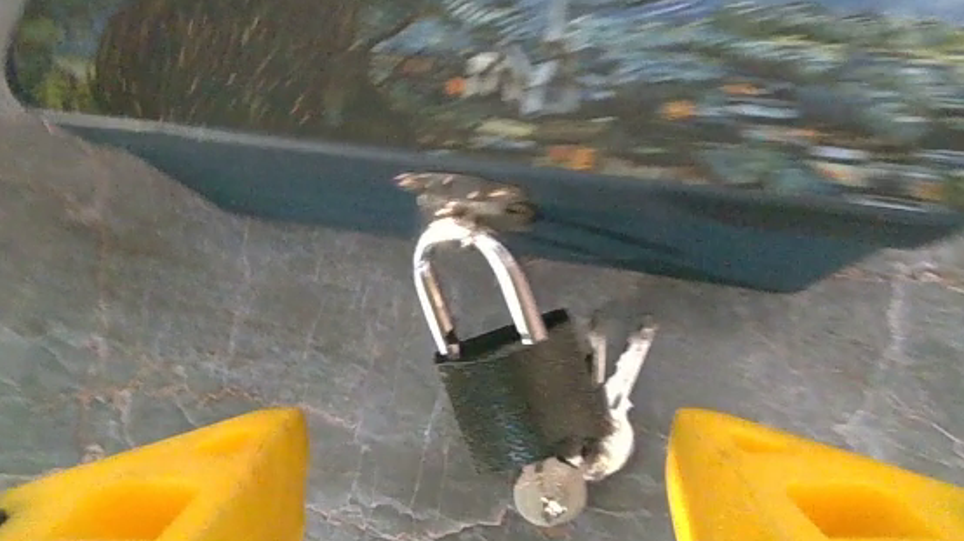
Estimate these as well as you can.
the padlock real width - 3.1 cm
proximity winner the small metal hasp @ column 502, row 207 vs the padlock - the small metal hasp
